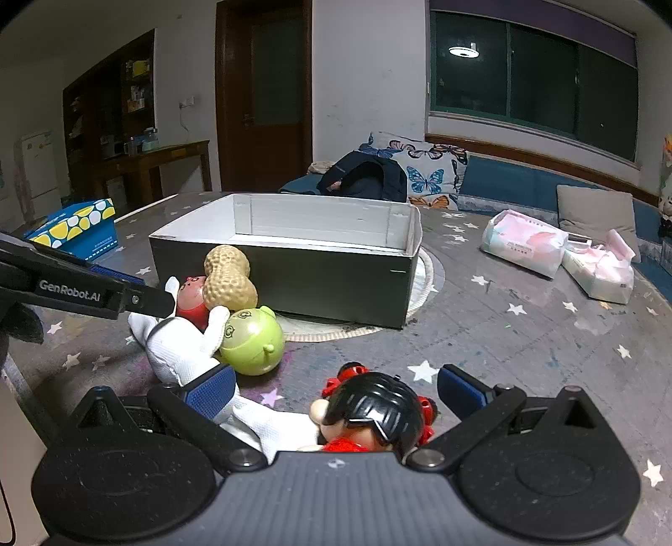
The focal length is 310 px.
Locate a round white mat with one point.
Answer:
(420, 290)

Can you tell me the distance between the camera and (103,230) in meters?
0.43

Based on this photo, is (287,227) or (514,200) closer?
(287,227)

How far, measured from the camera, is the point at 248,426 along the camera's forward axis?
16.7 cm

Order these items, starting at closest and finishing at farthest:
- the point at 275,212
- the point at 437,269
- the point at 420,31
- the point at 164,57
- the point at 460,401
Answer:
the point at 460,401, the point at 437,269, the point at 275,212, the point at 420,31, the point at 164,57

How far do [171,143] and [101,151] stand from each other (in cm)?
187.1

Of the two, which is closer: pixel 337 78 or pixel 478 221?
pixel 478 221

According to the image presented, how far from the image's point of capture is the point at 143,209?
70.3 centimetres

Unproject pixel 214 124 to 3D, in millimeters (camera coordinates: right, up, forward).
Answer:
(-1009, 1387, 2206)

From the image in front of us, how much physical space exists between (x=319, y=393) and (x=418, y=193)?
1546mm

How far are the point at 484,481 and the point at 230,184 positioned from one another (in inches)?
110.05

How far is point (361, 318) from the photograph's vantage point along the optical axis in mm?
283

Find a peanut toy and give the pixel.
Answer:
(229,273)

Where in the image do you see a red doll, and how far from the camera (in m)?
[191,300], 0.246 m

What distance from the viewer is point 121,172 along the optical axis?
1.81 metres

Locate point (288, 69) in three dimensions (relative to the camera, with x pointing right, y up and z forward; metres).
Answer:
(-0.380, 1.800, 2.050)

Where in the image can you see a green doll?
[252, 342]

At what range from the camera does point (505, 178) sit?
162.4 centimetres

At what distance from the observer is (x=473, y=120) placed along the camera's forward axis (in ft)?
6.55

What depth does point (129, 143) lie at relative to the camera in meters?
2.09

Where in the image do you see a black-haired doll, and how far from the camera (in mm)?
(374, 413), 140 mm

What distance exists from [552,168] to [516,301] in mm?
2191

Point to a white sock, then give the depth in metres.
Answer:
(180, 349), 0.183 metres
